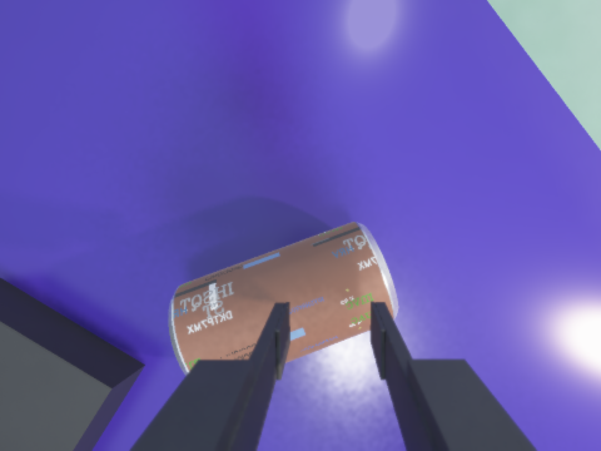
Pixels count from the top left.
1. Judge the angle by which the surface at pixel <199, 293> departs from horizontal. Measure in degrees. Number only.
48
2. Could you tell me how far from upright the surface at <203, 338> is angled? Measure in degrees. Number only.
87
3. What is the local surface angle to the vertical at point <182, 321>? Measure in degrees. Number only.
65
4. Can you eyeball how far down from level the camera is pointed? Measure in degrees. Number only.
86
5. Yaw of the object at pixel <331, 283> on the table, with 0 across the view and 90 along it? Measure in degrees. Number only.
20
